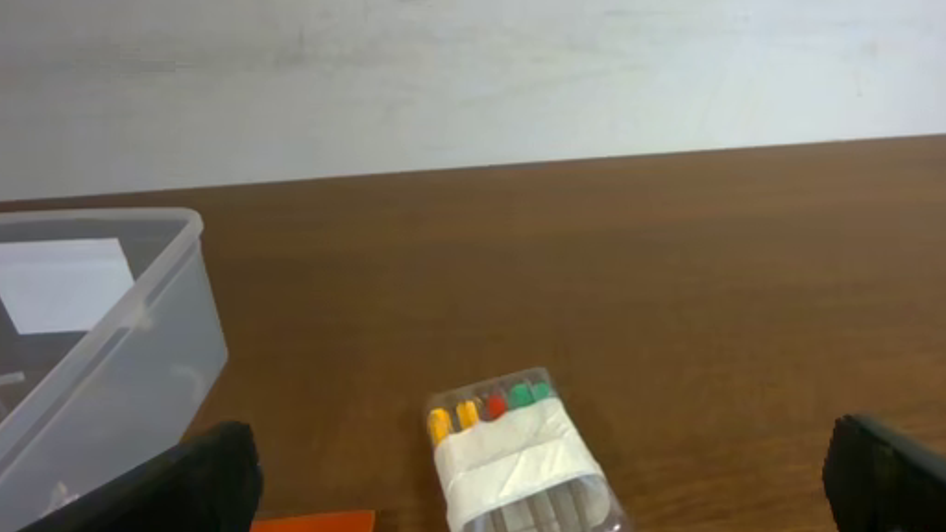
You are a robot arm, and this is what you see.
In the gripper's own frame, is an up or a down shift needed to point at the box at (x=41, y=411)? The gripper should go down.
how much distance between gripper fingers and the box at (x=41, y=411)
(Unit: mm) Close to 217 millimeters.
